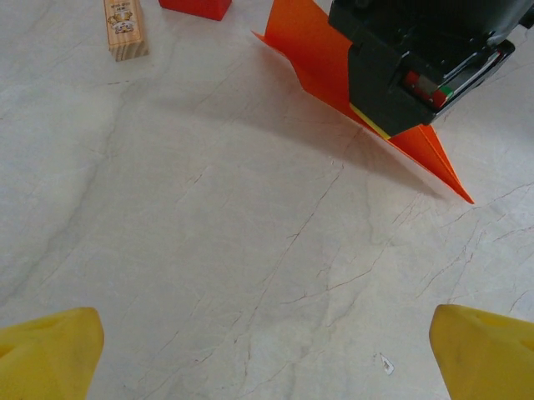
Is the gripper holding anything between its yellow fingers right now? No, there is nothing between the yellow fingers except the bare surface beyond them.
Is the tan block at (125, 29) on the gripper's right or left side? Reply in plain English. My answer: left.
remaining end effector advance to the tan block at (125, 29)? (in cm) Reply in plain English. About 23.5 cm, forward only.
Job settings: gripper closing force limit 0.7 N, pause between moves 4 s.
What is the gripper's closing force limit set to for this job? 0.7 N.
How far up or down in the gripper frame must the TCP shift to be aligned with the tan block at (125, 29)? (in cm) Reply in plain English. Roughly 8.2 cm up.
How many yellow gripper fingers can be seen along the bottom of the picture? Two.
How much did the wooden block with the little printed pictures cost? Can't tell from the photo.
